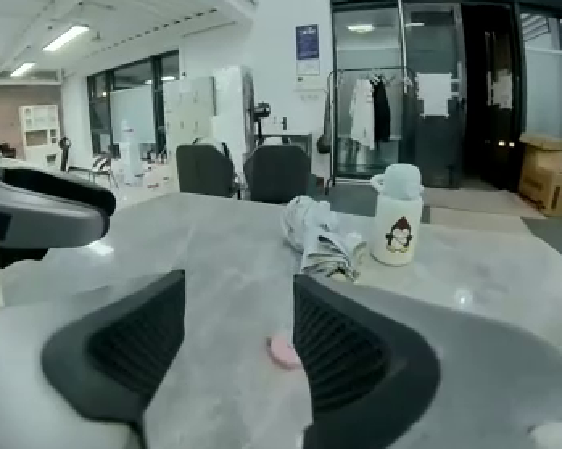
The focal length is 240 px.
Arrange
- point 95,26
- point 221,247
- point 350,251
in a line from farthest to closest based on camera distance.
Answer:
1. point 95,26
2. point 221,247
3. point 350,251

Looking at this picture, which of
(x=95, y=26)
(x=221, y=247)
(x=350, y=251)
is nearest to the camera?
(x=350, y=251)

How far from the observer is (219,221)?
2.086 ft

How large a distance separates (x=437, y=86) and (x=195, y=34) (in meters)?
3.506

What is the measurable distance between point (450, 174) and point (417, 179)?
3331mm

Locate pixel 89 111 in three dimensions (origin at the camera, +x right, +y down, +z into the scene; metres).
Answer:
(-4.207, -2.283, 3.900)

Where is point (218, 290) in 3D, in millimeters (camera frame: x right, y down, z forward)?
(-100, 112, 402)

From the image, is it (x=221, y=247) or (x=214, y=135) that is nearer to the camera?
(x=221, y=247)

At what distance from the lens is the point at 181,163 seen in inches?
59.72

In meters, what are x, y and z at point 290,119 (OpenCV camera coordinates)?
(0.157, -1.345, 2.976)

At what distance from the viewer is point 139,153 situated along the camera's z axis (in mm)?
3983

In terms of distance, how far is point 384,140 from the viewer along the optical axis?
2594mm

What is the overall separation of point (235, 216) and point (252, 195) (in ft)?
3.047

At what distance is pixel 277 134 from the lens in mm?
2947

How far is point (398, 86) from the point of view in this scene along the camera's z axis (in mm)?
2659

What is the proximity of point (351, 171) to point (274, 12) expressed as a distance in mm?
2444

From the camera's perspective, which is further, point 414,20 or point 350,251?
point 414,20

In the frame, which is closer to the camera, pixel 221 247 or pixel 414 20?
pixel 221 247

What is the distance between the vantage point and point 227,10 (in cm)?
211.9

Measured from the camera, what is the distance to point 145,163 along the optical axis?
164.62 inches

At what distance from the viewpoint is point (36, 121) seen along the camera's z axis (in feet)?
10.571

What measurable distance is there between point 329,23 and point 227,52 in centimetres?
146.2

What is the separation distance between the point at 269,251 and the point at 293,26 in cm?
316.3
